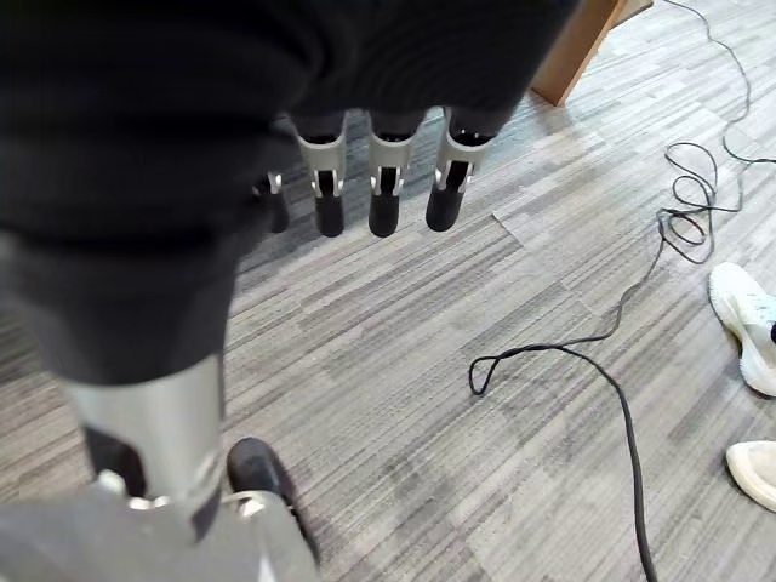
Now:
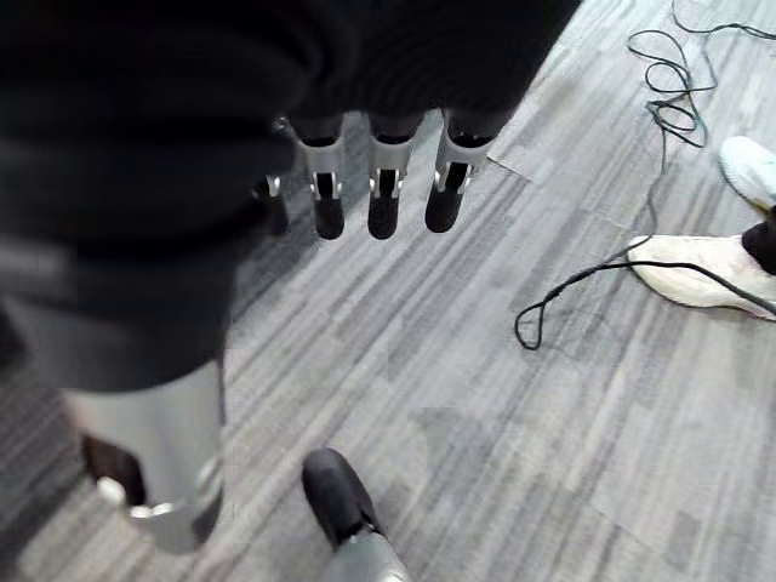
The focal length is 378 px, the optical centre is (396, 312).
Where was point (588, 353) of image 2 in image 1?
on the gripper
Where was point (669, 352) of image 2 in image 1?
on the gripper
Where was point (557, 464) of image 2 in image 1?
on the gripper
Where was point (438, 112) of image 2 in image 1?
on the gripper
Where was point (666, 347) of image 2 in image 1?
on the gripper
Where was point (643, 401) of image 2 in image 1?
on the gripper
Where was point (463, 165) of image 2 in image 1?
on the gripper
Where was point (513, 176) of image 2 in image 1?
on the gripper
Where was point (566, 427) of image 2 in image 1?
on the gripper
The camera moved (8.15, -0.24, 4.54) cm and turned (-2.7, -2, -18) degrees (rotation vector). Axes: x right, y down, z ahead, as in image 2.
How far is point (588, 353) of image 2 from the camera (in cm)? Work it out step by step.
Same point in image 1: it moves with the camera, so can't triangulate
Estimated depth ≈ 6.1 cm
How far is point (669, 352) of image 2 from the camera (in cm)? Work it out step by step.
Same point in image 1: it moves with the camera, so can't triangulate
Estimated depth ≈ 5.4 cm
